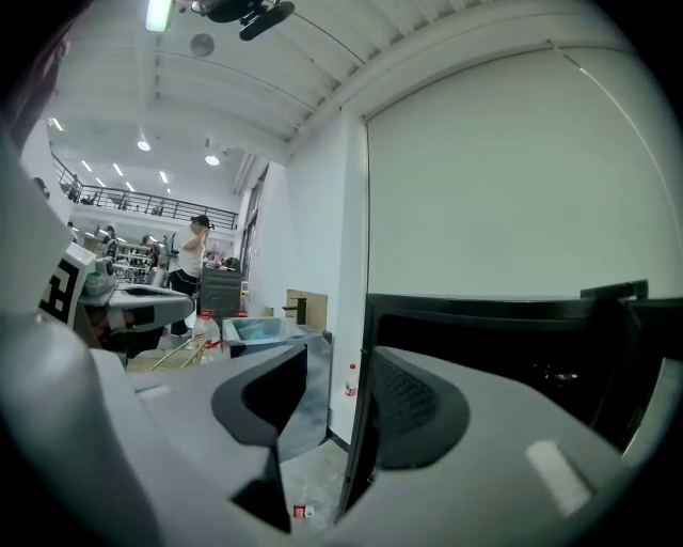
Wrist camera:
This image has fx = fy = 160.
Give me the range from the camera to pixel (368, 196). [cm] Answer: 124.4 cm
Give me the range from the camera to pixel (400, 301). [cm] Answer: 25.3 cm
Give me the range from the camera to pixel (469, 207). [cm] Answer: 67.7 cm
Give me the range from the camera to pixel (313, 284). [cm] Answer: 125.6 cm
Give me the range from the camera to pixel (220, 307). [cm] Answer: 173.2 cm
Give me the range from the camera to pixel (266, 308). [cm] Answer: 186.8 cm
